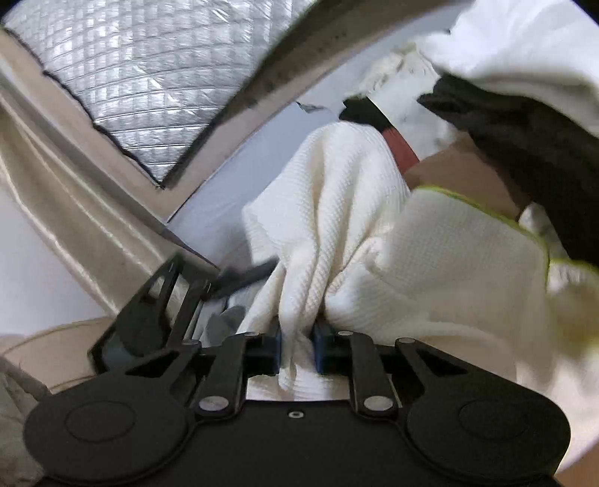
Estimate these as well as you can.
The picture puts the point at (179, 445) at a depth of 43 millimeters.
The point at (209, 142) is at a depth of 728 millimeters.
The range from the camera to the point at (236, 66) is 540 millimeters.
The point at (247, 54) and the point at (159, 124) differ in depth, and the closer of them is the point at (247, 54).
